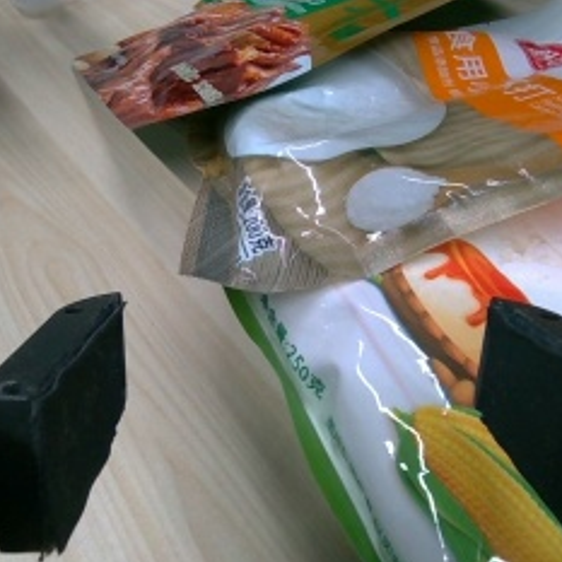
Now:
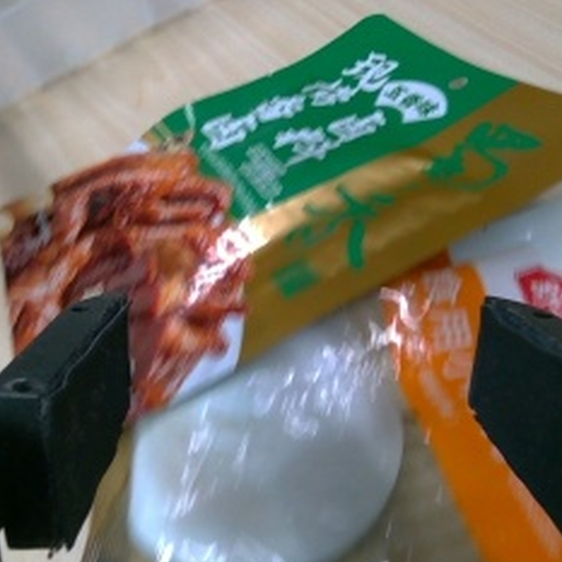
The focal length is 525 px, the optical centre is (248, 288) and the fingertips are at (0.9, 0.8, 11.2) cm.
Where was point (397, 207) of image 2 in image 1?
out of view
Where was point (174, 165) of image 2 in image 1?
[230, 8]
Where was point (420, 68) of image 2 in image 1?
out of view
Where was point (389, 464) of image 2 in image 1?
[425, 124]
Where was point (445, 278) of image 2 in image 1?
[463, 33]
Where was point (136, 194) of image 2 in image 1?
[200, 25]
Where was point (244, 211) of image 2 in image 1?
[297, 13]
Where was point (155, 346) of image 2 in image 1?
[239, 79]
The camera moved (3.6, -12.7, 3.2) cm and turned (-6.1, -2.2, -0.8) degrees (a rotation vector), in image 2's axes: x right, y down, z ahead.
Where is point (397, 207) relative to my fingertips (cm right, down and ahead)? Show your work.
Match in image 1: out of view, so can't triangulate
Depth by eye ~ 18.7 cm
Right of the camera = (x - centre x) * depth / focal length = (397 - 248) * 18.7 / 525 = 5.3 cm
Down from the camera = (y - centre y) * depth / focal length = (207 - 288) * 18.7 / 525 = -2.9 cm
From the fingertips = (right, down, depth) - fingertips = (5.3, -2.9, 18.7) - (0.9, 0.8, 11.2) = (4.4, -3.7, 7.5) cm
Between the fingers? no
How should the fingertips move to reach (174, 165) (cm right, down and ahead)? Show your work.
Match in image 1: (230, 8)
Lens distortion: small
Without the rotation = (230, 8) rotated by (6.1, 2.2, 0.8) degrees = (254, -68)
Parallax in y = -68 - 165 = -233 px
Pixels from centre = -68 - 288 = -356 px
Depth = (focal length * move down - pixels from centre * move ahead) / parallax = (525 * (-12.7) - (-356) * 3.2) / (-233) = (-6667.5 - (-1139.2)) / (-233) = -5528.3 / (-233) = 23.7 cm
Right of the camera = (x - centre x) * depth / focal length = (174 - 248) * 23.7 / 525 = -3.3 cm
Down from the camera = (y - centre y) * depth / focal length = (165 - 288) * 23.7 / 525 = -5.6 cm
From the fingertips = (right, down, depth) - fingertips = (-3.3, -5.6, 23.7) - (0.9, 0.8, 11.2) = (-4.2, -6.4, 12.5) cm
Between the fingers? no
